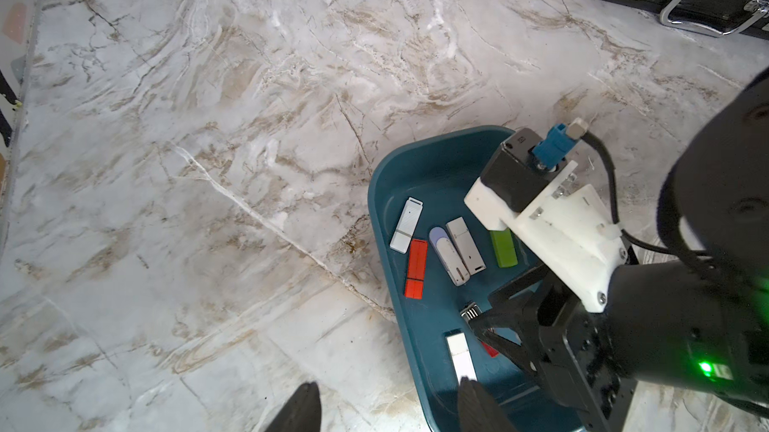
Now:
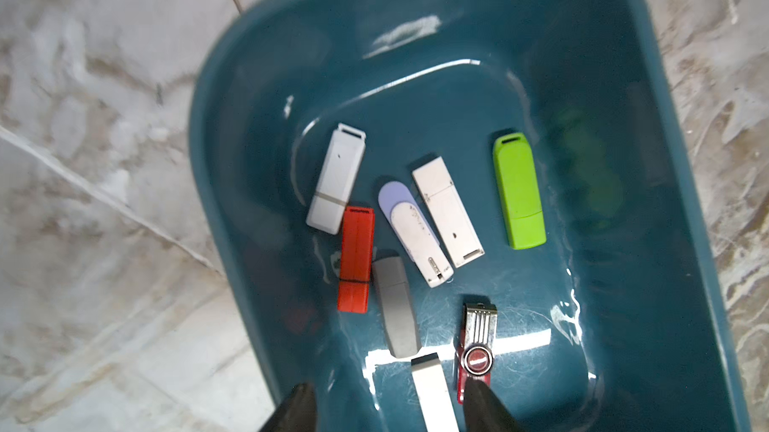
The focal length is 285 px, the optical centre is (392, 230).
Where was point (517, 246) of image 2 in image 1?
[501, 265]
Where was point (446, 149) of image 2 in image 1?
[465, 213]
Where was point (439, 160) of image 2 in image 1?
[461, 218]
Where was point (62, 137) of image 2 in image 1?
[253, 192]
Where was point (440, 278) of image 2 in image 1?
[463, 280]
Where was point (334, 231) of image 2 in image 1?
[404, 251]
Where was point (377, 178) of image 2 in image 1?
[429, 225]
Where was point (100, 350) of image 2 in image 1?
[246, 320]
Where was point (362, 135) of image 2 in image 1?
[421, 203]
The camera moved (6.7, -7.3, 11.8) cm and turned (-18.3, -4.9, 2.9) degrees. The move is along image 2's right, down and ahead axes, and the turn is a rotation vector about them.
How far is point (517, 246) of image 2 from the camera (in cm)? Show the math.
Match in image 1: (501, 265)
Lens distortion: small
Without the rotation = (501, 265) rotated by (18.3, 4.9, -2.9) degrees = (531, 166)
Parallax in y = 166 - 246 = -80 px
Pixels from centre = 166 - 230 = -64 px
Depth = (focal length × move down - pixels from centre × move ahead) / parallax = (285 × (-7.3) - (-64) × 11.8) / (-80) = (-2080.5 - (-755.2)) / (-80) = -1325.3 / (-80) = 16.6 cm
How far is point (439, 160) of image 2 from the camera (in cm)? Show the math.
Match in image 1: (461, 218)
Lens distortion: small
Without the rotation = (461, 218) rotated by (18.3, 4.9, -2.9) degrees = (490, 116)
Parallax in x = 490 - 439 = 51 px
Pixels from centre = 490 - 392 = 98 px
Depth = (focal length × move right - pixels from centre × move ahead) / parallax = (285 × 6.7 - 98 × 11.8) / 51 = (1909.5 - 1156.4) / 51 = 753.1 / 51 = 14.8 cm
